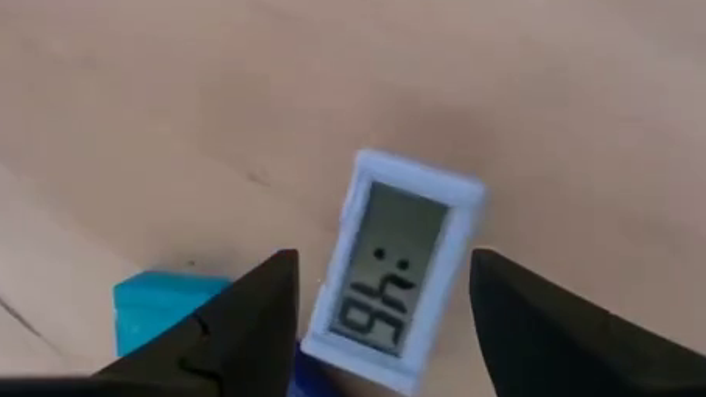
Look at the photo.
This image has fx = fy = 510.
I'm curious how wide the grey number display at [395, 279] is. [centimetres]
About 3.3 centimetres, judging by the image.
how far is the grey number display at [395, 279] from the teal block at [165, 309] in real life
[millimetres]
The distance is about 73 millimetres.
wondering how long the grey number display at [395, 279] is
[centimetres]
It measures roughly 6.3 centimetres.
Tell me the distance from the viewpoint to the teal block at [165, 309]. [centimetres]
Depth: 15.7 centimetres.
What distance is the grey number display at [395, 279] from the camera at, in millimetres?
About 142 millimetres from the camera.
